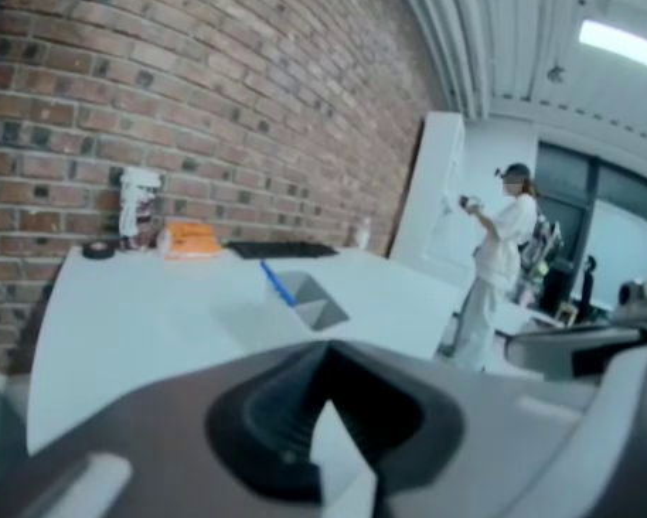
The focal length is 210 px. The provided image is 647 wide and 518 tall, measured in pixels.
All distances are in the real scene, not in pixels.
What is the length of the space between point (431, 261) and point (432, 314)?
1.092 meters

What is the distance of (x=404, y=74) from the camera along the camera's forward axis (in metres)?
1.031

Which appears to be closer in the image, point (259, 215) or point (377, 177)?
point (259, 215)

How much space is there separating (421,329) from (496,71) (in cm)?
285.3

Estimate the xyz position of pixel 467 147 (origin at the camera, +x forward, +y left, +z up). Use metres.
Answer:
(2.105, -1.787, 1.329)

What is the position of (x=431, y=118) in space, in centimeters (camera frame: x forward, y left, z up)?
(134.9, -85.2, 108.8)

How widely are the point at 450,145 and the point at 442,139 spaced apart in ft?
0.266

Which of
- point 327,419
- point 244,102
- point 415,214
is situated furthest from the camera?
point 415,214

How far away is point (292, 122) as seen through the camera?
64.6 cm

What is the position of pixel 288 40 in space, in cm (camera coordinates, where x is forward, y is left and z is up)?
(48.3, 11.8, 70.9)

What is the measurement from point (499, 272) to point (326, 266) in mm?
1195

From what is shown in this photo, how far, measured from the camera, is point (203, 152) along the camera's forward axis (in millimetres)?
483

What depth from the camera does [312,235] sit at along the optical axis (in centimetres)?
95.0

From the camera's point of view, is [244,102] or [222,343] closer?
[222,343]

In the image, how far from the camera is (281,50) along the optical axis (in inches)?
19.23

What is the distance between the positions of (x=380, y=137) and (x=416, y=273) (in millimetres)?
785

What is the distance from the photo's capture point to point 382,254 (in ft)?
5.579

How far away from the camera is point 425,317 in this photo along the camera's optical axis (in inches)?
20.48

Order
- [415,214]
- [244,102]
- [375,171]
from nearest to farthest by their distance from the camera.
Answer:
1. [244,102]
2. [375,171]
3. [415,214]

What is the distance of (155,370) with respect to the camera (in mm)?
187

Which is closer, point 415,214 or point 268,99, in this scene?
point 268,99

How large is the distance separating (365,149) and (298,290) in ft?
3.116

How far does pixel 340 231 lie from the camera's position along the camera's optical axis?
1.114m
